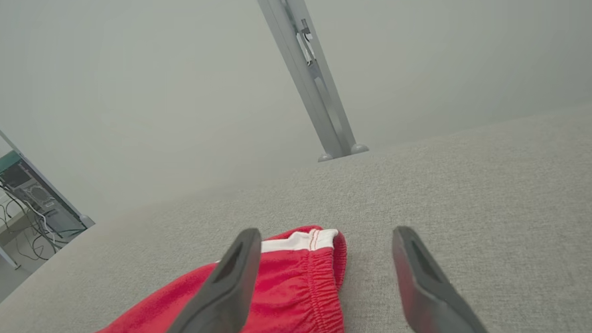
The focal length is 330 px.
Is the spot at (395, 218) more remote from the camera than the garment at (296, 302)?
yes
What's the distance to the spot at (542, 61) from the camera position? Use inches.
19.9 inches
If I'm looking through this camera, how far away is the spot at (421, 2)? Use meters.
0.527 meters
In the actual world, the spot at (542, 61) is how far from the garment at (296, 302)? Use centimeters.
57.5 centimeters
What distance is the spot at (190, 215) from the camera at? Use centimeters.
44.7 centimeters
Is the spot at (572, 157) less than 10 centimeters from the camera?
no
